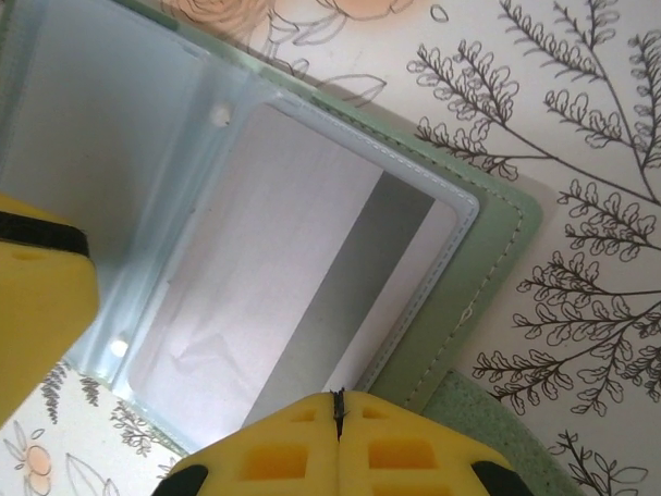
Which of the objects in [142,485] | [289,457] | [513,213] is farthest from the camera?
[142,485]

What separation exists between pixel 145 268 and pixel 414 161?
79 mm

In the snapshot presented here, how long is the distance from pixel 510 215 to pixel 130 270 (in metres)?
0.10

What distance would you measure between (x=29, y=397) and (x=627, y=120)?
18.7cm

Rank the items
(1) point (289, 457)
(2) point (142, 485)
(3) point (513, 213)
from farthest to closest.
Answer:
(2) point (142, 485), (3) point (513, 213), (1) point (289, 457)

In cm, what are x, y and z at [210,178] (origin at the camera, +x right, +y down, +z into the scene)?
(-3.1, -1.8, 11.2)

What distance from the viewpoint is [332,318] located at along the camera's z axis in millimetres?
103

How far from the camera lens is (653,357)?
0.09m

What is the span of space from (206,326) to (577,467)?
0.09 meters

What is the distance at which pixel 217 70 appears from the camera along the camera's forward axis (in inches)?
4.33

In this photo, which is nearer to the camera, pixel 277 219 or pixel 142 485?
pixel 277 219

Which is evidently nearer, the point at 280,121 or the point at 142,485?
the point at 280,121

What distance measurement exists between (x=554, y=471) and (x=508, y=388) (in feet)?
0.07

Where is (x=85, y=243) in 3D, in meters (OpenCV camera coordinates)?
(-0.065, -0.001, 0.112)

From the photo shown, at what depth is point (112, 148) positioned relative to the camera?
12.0 cm

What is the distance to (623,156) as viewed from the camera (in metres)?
0.08

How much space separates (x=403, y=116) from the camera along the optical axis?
3.85 inches

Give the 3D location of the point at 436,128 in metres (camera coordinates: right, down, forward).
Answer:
(0.024, -0.027, 0.096)

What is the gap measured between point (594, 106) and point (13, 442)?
19.9 centimetres

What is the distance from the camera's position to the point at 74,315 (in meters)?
0.09

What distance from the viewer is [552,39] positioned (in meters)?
0.09

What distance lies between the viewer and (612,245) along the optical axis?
86 mm

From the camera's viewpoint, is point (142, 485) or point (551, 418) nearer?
point (551, 418)
